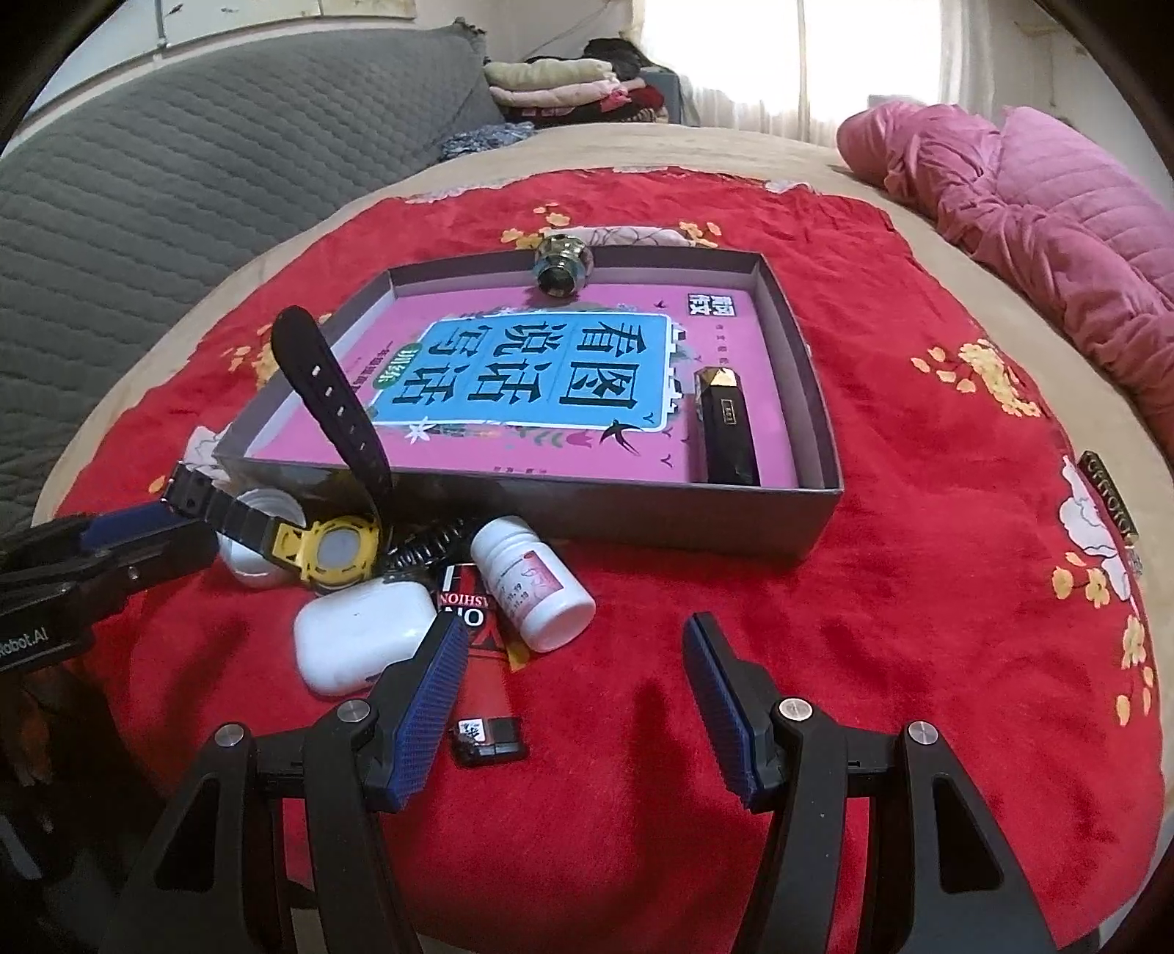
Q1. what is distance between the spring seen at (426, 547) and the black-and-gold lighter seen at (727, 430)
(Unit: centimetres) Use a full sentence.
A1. The distance of the spring seen at (426, 547) from the black-and-gold lighter seen at (727, 430) is about 12.6 cm.

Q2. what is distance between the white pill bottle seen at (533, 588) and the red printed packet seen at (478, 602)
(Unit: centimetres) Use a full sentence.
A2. The distance of the white pill bottle seen at (533, 588) from the red printed packet seen at (478, 602) is about 3.0 cm.

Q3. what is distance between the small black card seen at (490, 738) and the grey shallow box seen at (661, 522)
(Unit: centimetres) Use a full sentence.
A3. The distance of the small black card seen at (490, 738) from the grey shallow box seen at (661, 522) is about 9.4 cm.

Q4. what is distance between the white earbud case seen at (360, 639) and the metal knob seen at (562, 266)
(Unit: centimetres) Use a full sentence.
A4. The distance of the white earbud case seen at (360, 639) from the metal knob seen at (562, 266) is about 25.7 cm.

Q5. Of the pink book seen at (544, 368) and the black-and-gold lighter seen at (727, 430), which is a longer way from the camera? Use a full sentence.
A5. Comparing how far the pink book seen at (544, 368) and the black-and-gold lighter seen at (727, 430) are from the camera, the farther is the pink book.

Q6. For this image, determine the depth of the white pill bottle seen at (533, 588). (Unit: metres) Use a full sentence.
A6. The z-distance from the camera to the white pill bottle seen at (533, 588) is 0.147 m.

